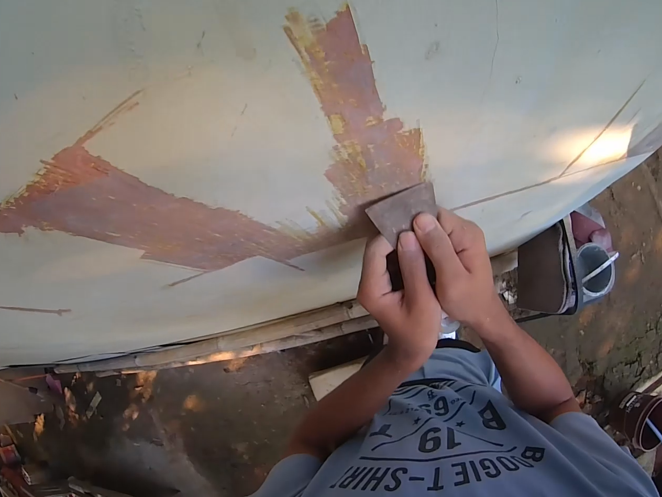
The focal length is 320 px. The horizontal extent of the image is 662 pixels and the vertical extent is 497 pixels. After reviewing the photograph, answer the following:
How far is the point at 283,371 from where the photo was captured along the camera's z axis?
174.0 centimetres

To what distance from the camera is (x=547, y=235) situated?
77.8 centimetres

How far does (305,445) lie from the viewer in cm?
38.6

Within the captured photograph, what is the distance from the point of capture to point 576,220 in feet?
3.32

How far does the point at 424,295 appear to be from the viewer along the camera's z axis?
261 millimetres

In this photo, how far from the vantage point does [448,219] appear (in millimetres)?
252

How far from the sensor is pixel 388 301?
274mm

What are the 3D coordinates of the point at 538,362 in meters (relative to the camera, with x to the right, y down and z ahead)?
(0.238, 0.129, 0.297)

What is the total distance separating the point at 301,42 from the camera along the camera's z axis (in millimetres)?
92

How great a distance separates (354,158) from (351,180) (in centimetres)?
2.9

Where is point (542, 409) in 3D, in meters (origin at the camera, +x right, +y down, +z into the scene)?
(0.262, 0.199, 0.299)

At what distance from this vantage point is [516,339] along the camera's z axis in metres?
0.29

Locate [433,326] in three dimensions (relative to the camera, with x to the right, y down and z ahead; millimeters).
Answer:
(93, 71, 277)

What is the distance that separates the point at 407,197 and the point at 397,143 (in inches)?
3.11

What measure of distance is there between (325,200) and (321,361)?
1639 millimetres
